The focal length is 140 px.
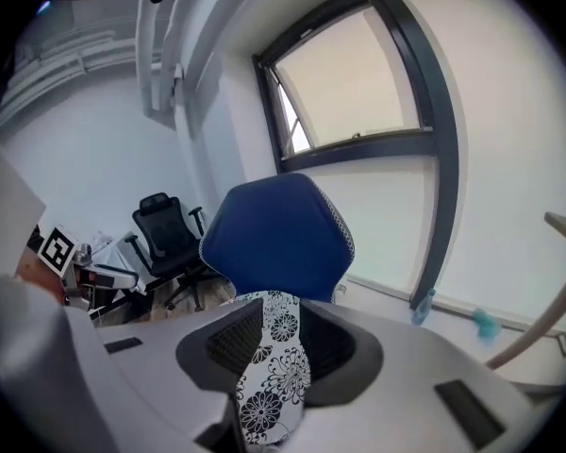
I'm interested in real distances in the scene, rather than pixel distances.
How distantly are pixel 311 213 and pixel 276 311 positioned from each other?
283mm

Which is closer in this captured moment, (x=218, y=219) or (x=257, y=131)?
(x=218, y=219)

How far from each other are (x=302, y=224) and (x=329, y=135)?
843 mm

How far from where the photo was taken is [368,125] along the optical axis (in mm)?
654

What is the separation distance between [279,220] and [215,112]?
999 mm

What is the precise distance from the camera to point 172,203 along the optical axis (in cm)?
123.2

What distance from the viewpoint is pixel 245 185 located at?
0.414 metres

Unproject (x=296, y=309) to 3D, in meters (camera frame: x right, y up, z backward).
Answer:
(0.036, -0.222, -0.350)

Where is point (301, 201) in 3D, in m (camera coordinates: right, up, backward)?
(0.045, 0.062, -0.345)

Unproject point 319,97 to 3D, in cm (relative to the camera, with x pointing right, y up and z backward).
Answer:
(23.2, 82.9, -71.8)

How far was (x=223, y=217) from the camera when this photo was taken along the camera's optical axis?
424mm

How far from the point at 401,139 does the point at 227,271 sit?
80.9 cm

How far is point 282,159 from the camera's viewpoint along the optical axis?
885 millimetres

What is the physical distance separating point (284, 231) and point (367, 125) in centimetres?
82.7

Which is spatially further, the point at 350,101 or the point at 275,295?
the point at 350,101

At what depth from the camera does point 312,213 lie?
1.095 ft

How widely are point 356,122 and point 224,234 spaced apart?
0.935 m

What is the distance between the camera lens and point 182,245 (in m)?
1.224

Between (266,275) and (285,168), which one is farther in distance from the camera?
(285,168)

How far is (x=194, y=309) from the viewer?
37.41 inches

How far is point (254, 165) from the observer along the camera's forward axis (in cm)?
82.0
